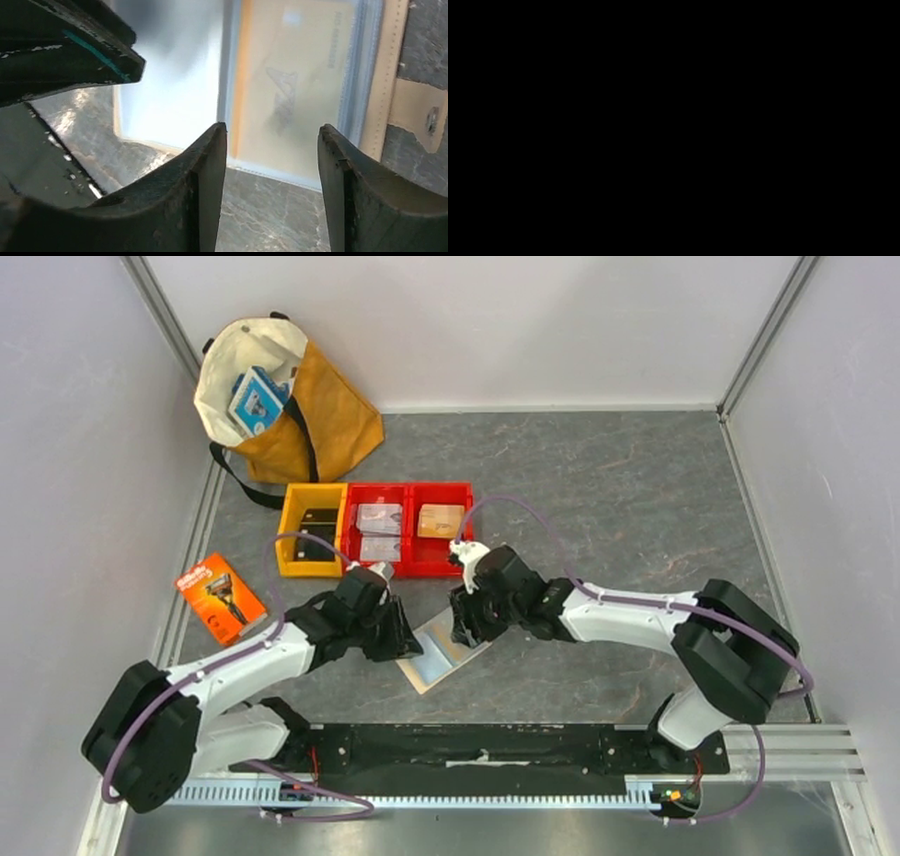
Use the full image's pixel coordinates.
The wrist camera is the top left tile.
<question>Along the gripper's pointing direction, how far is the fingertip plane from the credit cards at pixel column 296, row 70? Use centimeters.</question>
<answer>Approx. 3.3 centimeters.</answer>
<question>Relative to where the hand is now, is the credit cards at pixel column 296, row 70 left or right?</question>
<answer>Easy: right.</answer>
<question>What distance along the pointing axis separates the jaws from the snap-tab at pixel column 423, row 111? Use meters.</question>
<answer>Approx. 0.012 meters.</answer>
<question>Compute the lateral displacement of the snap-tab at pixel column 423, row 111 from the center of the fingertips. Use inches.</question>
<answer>2.7 inches to the right, roughly.</answer>
